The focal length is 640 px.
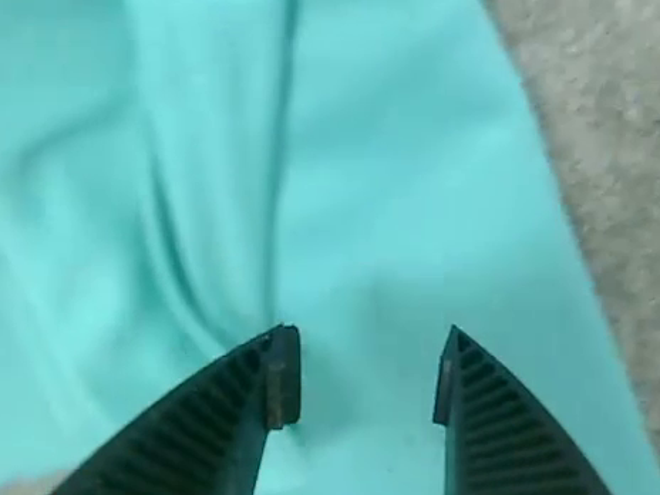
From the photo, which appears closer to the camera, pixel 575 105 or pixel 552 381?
pixel 575 105

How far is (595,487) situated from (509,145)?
89 mm

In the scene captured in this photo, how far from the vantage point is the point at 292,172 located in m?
0.15

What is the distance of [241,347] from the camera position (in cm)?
12.4

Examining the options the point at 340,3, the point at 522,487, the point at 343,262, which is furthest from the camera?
the point at 343,262

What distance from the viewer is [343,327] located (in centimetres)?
16.8

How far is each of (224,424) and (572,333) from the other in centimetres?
10.8

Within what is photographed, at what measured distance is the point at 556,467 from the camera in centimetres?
9.0

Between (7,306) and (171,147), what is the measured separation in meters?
0.06

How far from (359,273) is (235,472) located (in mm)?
75

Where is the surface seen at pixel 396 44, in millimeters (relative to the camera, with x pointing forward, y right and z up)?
(144, 15, 46)

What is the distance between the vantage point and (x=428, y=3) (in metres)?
0.14

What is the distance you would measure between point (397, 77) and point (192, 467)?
9.5 centimetres

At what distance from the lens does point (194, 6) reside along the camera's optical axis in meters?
0.14

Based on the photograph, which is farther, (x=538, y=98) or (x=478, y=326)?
(x=478, y=326)

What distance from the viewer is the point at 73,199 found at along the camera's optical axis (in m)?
0.15

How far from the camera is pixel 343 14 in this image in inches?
5.56

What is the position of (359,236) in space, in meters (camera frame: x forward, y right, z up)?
(0.160, 0.007, 0.003)

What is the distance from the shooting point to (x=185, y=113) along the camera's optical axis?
0.15 metres

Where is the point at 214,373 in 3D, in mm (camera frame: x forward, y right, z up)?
(116, -21, -23)

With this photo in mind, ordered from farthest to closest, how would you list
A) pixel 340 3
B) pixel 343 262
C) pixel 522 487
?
pixel 343 262
pixel 340 3
pixel 522 487

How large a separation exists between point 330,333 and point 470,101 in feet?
0.22
